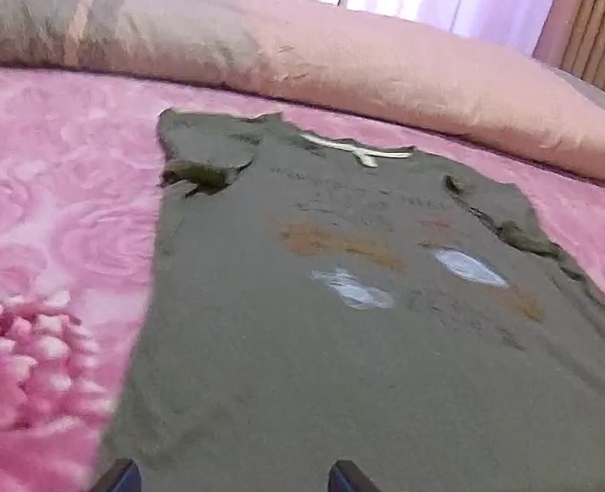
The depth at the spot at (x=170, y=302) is 0.370 m.
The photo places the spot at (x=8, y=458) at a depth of 0.238 m.
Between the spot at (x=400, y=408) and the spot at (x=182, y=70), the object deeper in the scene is the spot at (x=182, y=70).
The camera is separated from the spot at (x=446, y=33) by 1.382 m.
